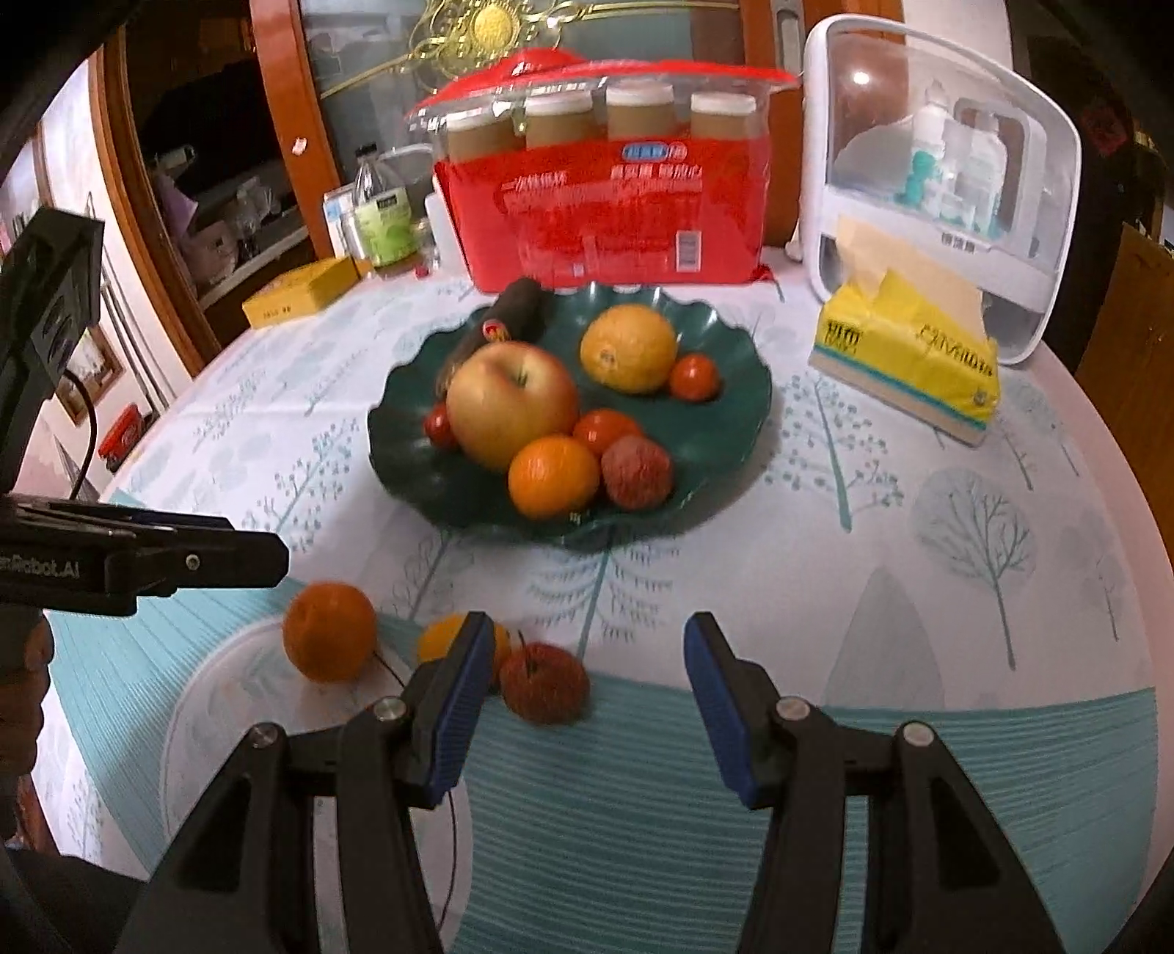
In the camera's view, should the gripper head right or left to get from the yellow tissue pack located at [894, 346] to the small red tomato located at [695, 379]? left
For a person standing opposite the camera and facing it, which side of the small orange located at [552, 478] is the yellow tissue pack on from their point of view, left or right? left
